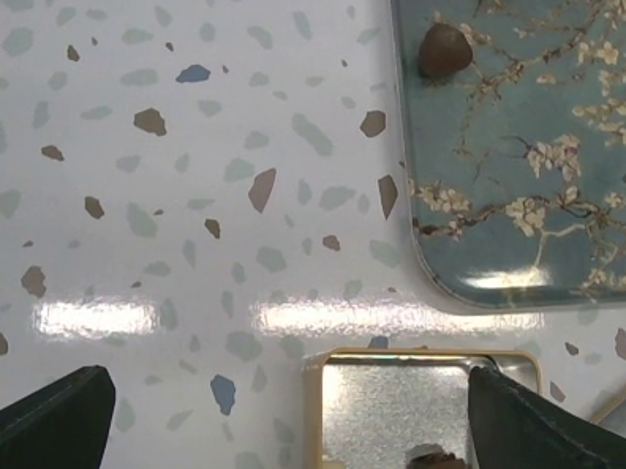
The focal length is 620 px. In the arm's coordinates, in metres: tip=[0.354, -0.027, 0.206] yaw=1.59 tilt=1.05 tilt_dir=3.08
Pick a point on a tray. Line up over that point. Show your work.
Tray: pixel (576, 168)
Spot straight below the gripper: (249, 390)
Error right in the picture ≈ 0.199 m
Error up in the picture ≈ 0.138 m
Picture right, in the arm's axes = (cos(yaw), sin(yaw)) = (cos(1.59), sin(1.59)) = (-0.019, 1.000)
Picture up, in the arm's axes = (-sin(yaw), cos(yaw)) = (-1.000, -0.019)
Move = error right × picture right + error up × picture up = 0.199 × (-0.019, 1.000) + 0.138 × (-1.000, -0.019) = (-0.142, 0.196) m
Goal = tip + move = (0.354, -0.027) + (-0.142, 0.196) = (0.212, 0.169) m
Distance to move = √((-0.142)² + 0.196²) = 0.242 m
Already lined up (within 0.02 m)? 0.242 ≥ 0.02, so no
